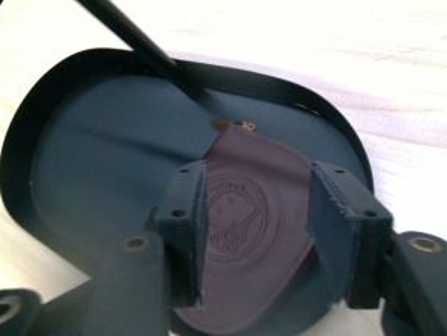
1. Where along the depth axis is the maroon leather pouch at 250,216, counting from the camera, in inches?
Somewhere near 6.9 inches.
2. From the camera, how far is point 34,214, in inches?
Roughly 10.9 inches.
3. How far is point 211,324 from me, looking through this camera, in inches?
Maybe 6.6 inches.
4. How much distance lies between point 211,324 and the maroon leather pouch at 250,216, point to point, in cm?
Estimated: 5.9 centimetres.
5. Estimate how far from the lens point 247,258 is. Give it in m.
Close to 0.170 metres.
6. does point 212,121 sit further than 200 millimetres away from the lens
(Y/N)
Y
